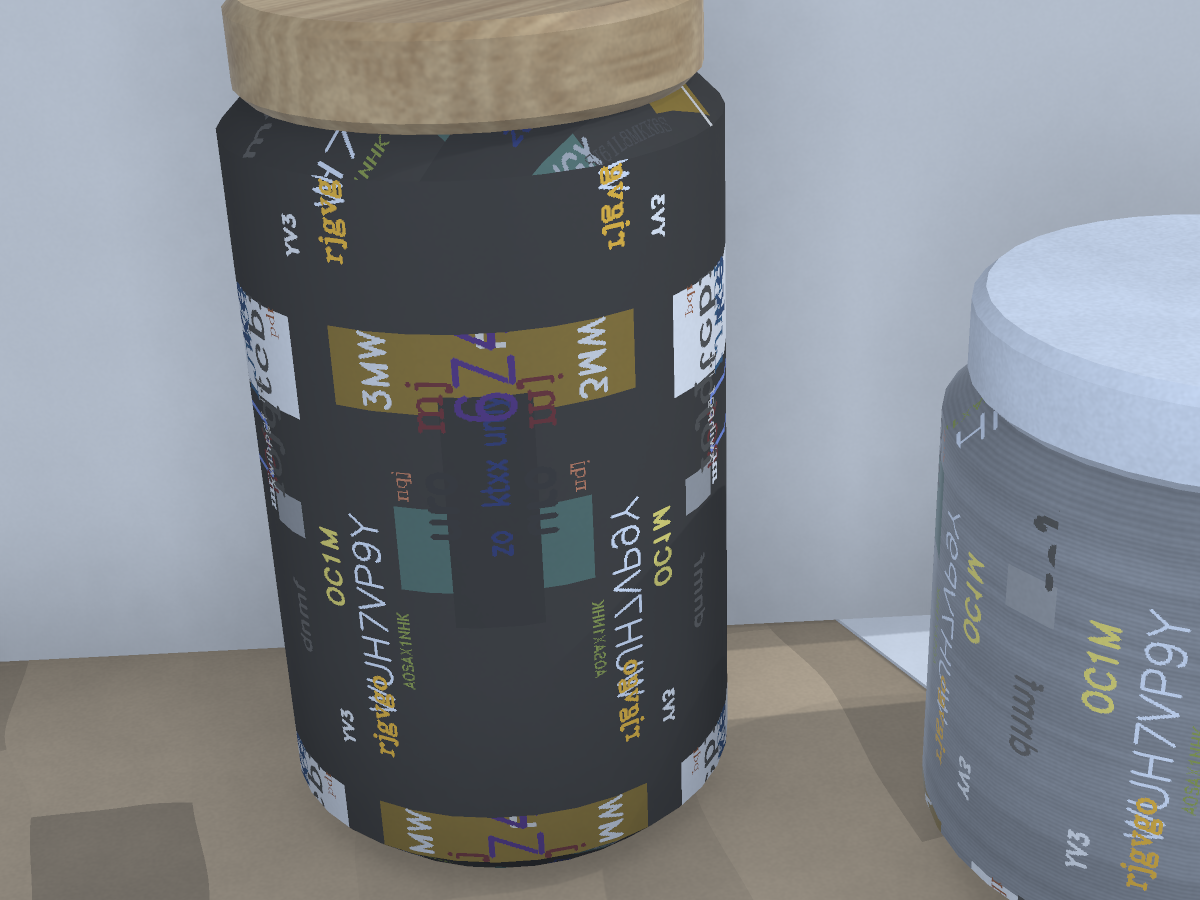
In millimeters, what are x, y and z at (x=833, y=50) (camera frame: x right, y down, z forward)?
(41, -71, 300)

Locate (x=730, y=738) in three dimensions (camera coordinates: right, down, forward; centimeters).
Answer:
(2.4, 5.3, 31.4)

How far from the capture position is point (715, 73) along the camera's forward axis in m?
0.301

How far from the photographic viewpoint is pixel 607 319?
241mm

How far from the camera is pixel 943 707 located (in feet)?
0.882

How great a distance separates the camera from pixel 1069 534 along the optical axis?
23.0 centimetres

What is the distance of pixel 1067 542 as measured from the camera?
0.231 meters

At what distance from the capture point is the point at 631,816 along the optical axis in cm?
27.9

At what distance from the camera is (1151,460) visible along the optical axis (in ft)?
0.728

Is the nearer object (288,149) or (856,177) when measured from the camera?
(288,149)

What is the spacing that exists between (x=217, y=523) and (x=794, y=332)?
0.119 metres

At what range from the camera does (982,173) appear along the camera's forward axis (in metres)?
0.311

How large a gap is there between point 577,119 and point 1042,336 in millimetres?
71

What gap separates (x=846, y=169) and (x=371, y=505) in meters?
0.114

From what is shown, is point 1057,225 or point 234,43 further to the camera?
point 1057,225

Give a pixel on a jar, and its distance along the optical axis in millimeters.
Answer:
(488, 407), 241 millimeters

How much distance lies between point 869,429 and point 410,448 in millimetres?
118

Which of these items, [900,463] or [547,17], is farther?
[900,463]
